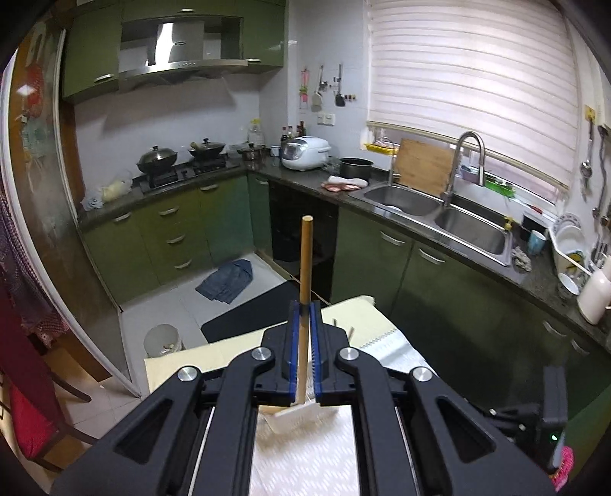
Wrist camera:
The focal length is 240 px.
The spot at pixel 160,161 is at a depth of 1.34 m.
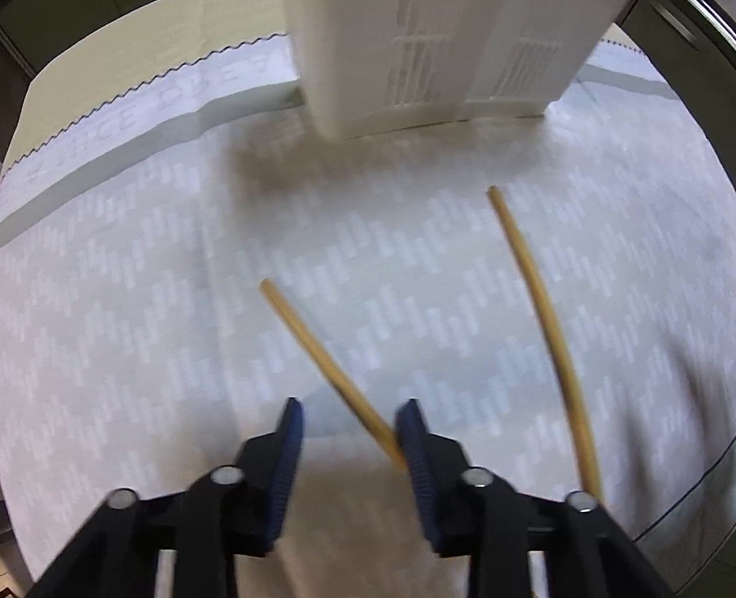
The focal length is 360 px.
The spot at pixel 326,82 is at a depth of 0.11 m.
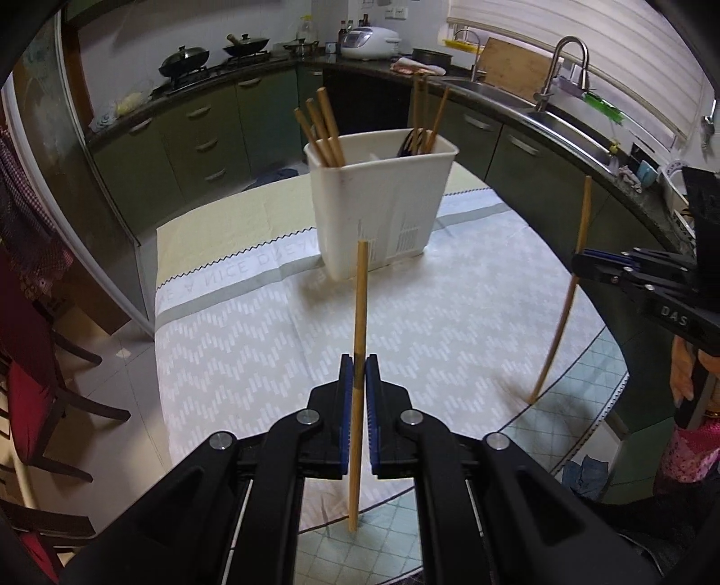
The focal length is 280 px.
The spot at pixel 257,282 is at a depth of 0.34 m.
